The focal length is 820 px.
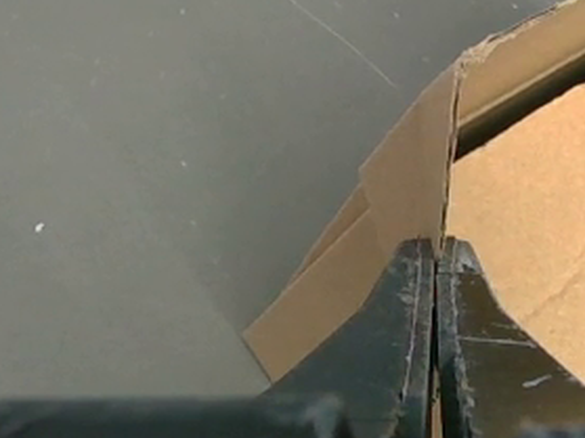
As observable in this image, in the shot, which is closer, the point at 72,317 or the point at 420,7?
the point at 72,317

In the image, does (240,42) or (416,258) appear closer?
(416,258)

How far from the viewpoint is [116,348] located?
0.338 meters

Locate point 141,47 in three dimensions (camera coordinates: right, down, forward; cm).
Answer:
(-6.8, -8.0, 38.8)

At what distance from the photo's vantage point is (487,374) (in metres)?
0.086

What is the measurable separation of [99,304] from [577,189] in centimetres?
21.8

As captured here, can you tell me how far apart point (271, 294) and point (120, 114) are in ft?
0.342

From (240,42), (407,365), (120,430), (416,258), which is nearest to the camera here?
(120,430)

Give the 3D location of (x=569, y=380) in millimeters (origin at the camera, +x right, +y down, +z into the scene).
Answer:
(29, 17, 84)

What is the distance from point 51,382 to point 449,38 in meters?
0.248

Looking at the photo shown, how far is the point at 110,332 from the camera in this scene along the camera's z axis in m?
0.340

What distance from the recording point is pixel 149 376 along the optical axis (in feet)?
1.102

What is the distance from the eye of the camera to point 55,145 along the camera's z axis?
364mm

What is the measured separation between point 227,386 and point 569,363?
193mm

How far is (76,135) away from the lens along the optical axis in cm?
36.7

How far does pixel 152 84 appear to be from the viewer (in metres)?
0.382

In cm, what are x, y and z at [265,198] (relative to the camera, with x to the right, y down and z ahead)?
(-1.1, -1.0, 37.1)

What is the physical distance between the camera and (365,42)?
0.411 metres

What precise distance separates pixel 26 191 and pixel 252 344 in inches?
4.39

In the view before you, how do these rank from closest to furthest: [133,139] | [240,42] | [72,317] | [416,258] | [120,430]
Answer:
1. [120,430]
2. [416,258]
3. [72,317]
4. [133,139]
5. [240,42]

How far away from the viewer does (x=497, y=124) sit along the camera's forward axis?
0.618ft

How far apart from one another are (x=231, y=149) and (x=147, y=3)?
0.278 feet

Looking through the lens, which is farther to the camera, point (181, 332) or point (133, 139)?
point (133, 139)
